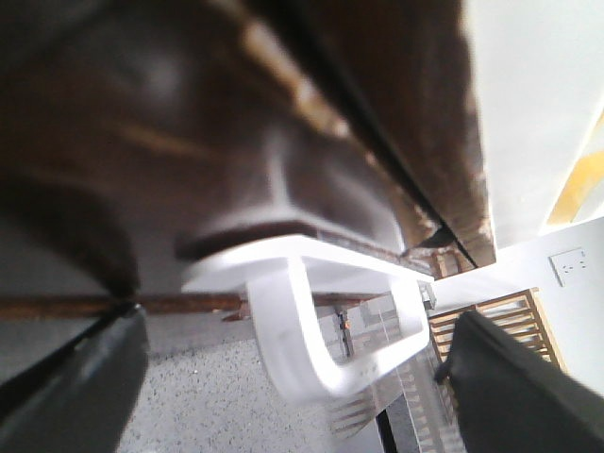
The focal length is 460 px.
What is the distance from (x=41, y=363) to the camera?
0.084 metres

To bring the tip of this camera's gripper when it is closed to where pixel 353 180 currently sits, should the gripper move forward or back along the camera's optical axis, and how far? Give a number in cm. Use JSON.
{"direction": "back", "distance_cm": 3.7}

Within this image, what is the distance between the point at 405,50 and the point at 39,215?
0.162 feet

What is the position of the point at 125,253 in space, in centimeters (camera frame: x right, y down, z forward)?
(-3.1, 0.8, 8.2)

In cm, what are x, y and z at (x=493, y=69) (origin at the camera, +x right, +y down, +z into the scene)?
(2.7, -2.0, 6.7)

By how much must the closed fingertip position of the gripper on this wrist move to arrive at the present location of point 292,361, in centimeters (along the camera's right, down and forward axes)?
(-0.2, 0.2, -1.0)

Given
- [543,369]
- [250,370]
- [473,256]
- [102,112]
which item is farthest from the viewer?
[250,370]

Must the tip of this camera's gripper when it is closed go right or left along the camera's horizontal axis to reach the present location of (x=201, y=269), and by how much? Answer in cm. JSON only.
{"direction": "left", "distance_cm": 2.1}

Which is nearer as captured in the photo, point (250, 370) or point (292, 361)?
point (292, 361)

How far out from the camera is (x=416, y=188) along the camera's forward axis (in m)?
0.094

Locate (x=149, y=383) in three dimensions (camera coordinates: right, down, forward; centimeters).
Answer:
(-9.3, 10.8, 28.7)

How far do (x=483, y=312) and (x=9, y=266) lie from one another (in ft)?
4.332

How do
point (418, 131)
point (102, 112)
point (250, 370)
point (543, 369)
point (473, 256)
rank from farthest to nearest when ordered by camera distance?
point (250, 370) > point (473, 256) > point (543, 369) > point (418, 131) > point (102, 112)

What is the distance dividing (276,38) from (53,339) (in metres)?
0.116

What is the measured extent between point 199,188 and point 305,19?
0.105 ft

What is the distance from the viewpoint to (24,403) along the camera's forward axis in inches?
2.79

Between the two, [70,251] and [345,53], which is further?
[70,251]

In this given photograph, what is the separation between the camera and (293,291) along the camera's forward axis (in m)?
0.107

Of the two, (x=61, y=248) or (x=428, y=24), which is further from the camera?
(x=61, y=248)

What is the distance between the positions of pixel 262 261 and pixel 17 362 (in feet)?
0.310

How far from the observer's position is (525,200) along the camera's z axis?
17.1 centimetres

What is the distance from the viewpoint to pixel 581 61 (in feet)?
0.246

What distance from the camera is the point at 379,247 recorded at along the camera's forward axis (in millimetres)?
152

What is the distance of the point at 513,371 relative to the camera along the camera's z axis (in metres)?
0.089

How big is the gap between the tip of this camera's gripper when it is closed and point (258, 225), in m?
0.042

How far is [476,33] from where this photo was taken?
0.056 meters

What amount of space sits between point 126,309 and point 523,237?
0.783ft
